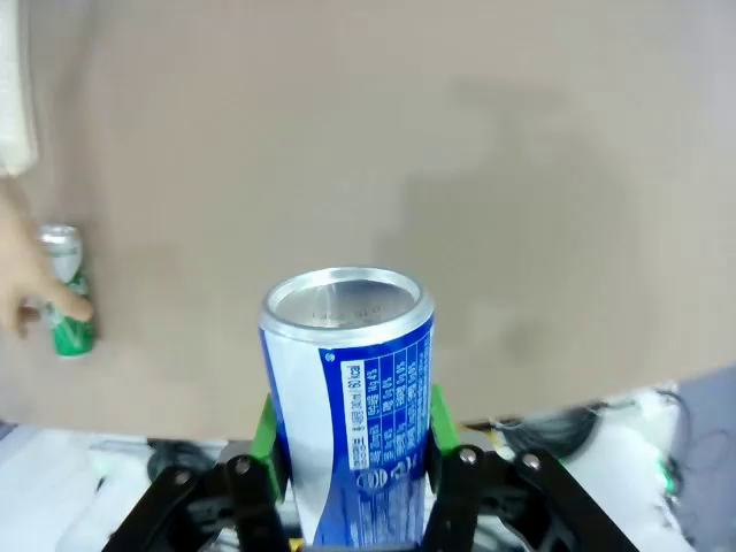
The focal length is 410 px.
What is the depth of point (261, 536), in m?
0.079
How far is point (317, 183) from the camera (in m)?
0.321
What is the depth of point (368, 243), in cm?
33.2
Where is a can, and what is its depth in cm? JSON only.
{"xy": [346, 332], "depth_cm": 9.5}
